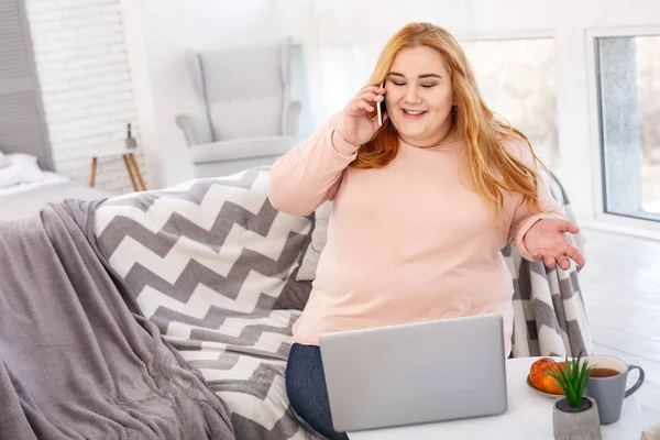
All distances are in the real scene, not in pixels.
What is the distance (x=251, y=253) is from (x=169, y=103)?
366cm

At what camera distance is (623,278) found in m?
3.65

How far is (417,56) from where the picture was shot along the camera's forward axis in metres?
1.97

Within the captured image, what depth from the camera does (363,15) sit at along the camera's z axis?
5.40 meters

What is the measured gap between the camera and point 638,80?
171 inches

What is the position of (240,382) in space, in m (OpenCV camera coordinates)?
(-0.21, 0.37, 2.16)

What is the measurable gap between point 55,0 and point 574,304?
4.64 meters

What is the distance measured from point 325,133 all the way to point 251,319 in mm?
736

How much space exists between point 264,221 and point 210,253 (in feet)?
0.63

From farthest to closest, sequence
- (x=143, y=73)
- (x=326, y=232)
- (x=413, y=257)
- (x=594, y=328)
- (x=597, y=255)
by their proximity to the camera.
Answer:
(x=143, y=73) > (x=597, y=255) > (x=594, y=328) > (x=326, y=232) > (x=413, y=257)

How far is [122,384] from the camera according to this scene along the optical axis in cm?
220

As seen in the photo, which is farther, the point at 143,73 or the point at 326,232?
the point at 143,73

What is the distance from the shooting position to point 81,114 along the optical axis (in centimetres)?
630

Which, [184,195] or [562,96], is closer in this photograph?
[184,195]

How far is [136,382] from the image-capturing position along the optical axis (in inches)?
87.0

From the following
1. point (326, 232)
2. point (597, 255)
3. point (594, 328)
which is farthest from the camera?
point (597, 255)

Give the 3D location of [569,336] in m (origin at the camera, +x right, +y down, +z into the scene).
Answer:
(0.64, 0.31, 2.52)

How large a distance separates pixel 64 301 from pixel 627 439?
142 cm

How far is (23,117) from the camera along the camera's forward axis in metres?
6.08

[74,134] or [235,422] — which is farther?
[74,134]

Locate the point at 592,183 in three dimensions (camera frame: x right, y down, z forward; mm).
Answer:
(1293, -182, 4613)

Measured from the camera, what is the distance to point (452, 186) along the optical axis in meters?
1.99

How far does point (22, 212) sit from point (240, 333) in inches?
99.5
